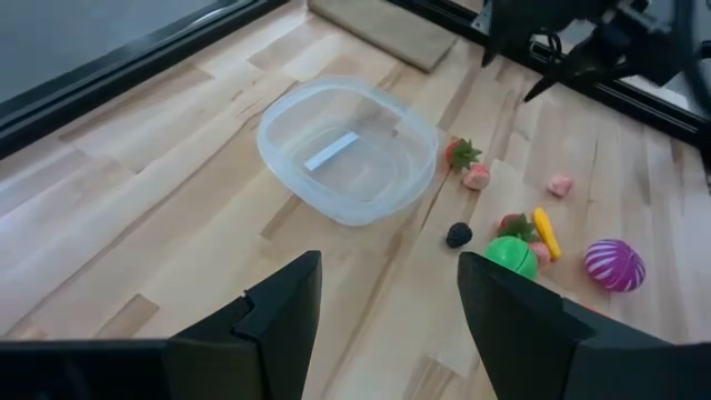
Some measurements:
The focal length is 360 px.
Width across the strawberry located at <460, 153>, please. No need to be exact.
about 3 cm
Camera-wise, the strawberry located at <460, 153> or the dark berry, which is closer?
the dark berry
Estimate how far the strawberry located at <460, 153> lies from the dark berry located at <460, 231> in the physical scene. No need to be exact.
about 11 cm
